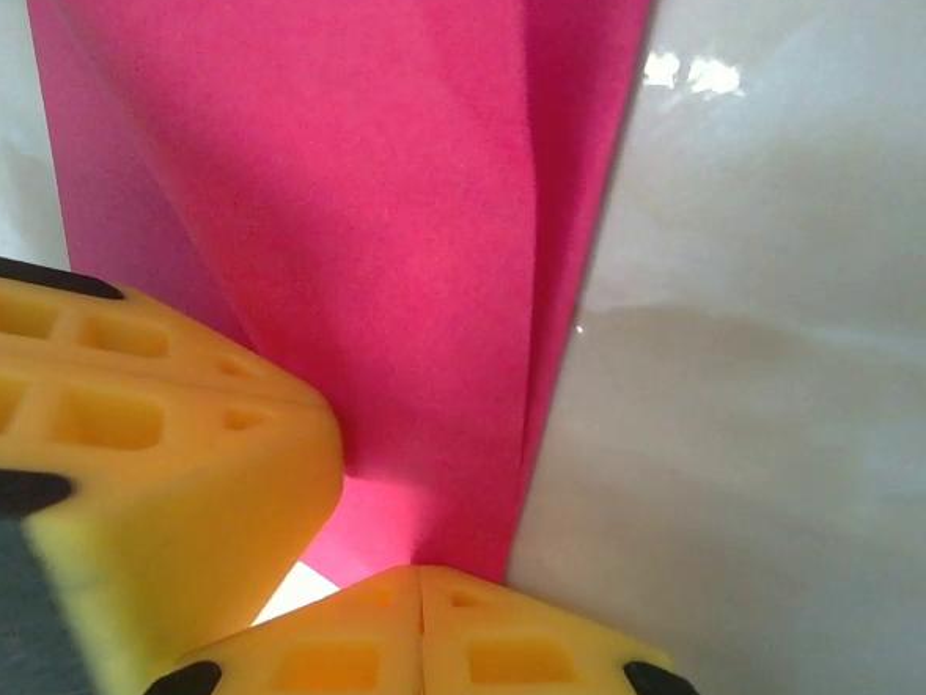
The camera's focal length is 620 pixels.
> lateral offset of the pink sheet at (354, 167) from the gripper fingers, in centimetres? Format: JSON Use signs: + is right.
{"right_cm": -0.9}
